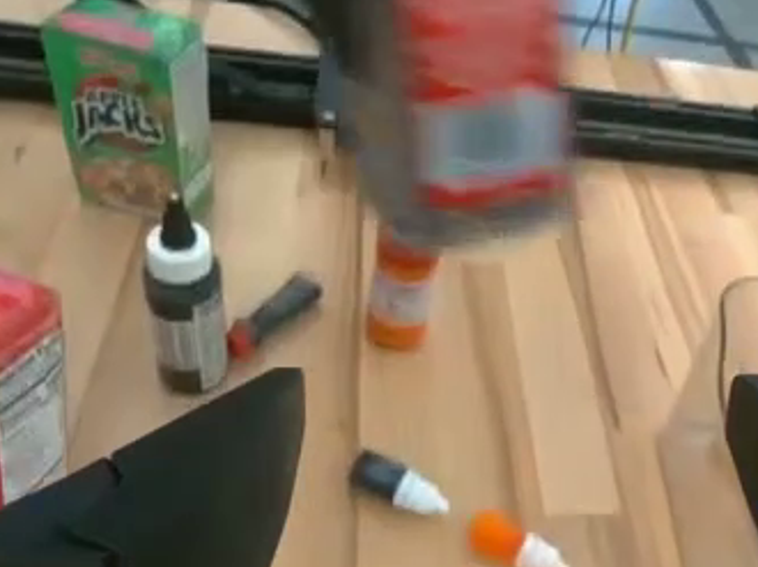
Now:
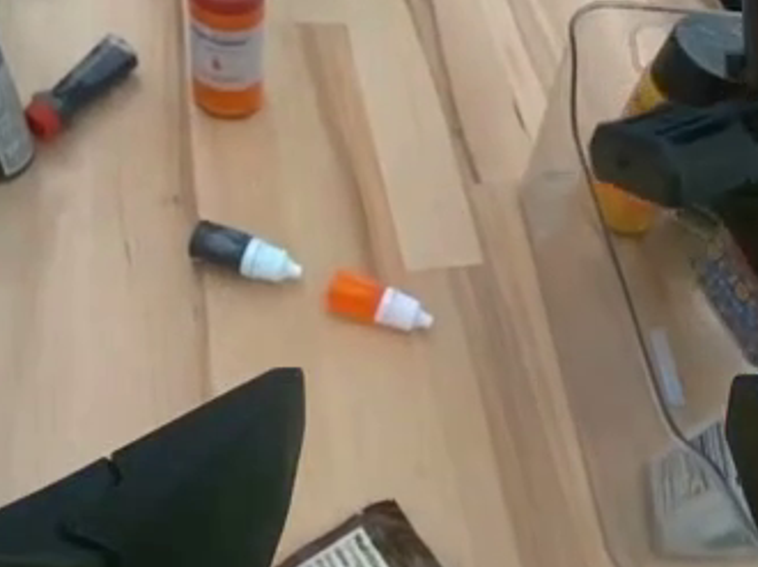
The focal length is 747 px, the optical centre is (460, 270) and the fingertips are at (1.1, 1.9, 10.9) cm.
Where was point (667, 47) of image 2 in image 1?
out of view
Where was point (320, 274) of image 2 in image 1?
[465, 512]
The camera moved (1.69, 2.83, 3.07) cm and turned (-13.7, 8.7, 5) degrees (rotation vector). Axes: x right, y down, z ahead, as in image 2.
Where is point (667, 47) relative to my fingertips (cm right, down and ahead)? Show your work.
In image 1: out of view, so can't triangulate
Depth ≈ 32.8 cm
Right of the camera ≈ 9.2 cm
Down from the camera ≈ -9.9 cm
Offset = (right, down, depth) - fingertips = (9.2, -9.9, 32.8) - (1.1, 1.9, 10.9) = (8.1, -11.8, 21.9) cm
Between the fingers? no
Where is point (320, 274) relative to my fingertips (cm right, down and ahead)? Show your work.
In image 1: (465, 512)
Lens distortion: small
Corrected for the turn = (465, 512) rotated by (13.7, -8.7, -5) degrees = (366, 330)
Disparity in y = 330 - 274 = 56 px
Pixels from centre = 330 - 270 = 60 px
Depth = (focal length · move down - pixels from centre · move ahead) / disparity = (747 · 2.83 - 60 · 3.07) / 56 = (2114.01 - 184.2) / 56 = 1929.81 / 56 = 34.5 cm
Right of the camera = (x - centre x) · depth / focal length = (320 - 460) · 34.5 / 747 = -6.5 cm
Down from the camera = (y - centre y) · depth / focal length = (274 - 270) · 34.5 / 747 = 0.2 cm
Offset = (right, down, depth) - fingertips = (-6.5, 0.2, 34.5) - (1.1, 1.9, 10.9) = (-7.6, -1.7, 23.6) cm
Between the fingers? no
